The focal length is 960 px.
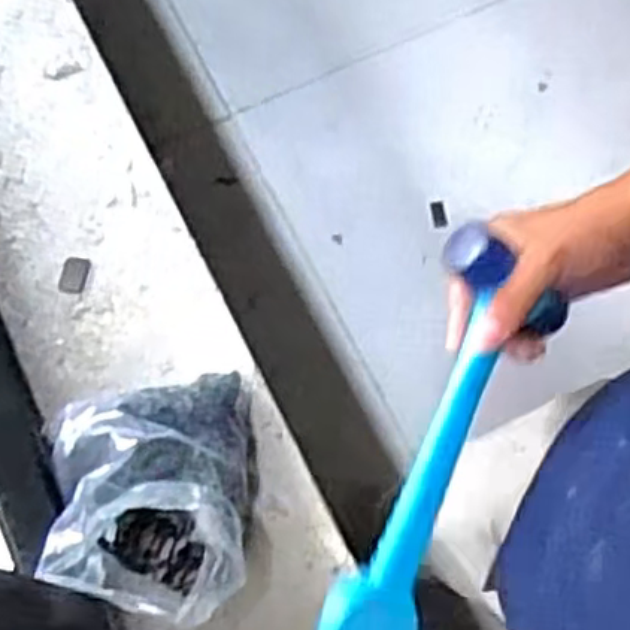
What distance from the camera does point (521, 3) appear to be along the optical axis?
1696 mm

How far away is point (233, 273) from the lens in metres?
1.505

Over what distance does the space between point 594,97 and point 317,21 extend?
0.510 metres

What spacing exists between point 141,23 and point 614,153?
2.832 ft

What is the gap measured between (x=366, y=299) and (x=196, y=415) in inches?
31.14

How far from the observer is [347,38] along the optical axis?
170.6 cm

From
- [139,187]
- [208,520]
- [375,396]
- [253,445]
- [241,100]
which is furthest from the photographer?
[241,100]

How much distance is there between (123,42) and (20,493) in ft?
3.446

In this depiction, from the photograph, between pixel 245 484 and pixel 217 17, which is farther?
pixel 217 17

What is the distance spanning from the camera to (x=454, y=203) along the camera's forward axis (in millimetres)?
1619

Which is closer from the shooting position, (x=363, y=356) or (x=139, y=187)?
(x=139, y=187)

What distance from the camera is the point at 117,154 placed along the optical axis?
3.087ft

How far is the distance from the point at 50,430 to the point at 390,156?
0.943 meters

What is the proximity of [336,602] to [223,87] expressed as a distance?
126.7cm

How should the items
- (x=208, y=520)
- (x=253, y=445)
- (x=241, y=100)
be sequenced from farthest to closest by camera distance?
(x=241, y=100), (x=253, y=445), (x=208, y=520)

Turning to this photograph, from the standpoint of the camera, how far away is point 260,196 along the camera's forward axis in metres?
1.599

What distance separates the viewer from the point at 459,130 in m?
1.623

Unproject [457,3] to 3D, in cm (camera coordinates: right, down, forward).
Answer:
(25.2, -55.0, 168.7)

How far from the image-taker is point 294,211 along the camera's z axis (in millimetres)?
1590

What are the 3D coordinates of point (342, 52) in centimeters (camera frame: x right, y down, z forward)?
(4.9, -46.5, 170.5)

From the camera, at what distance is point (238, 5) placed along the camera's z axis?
171.8cm

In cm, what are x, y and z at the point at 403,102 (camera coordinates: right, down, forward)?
(15.3, -36.6, 165.0)

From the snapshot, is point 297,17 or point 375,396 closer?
point 375,396
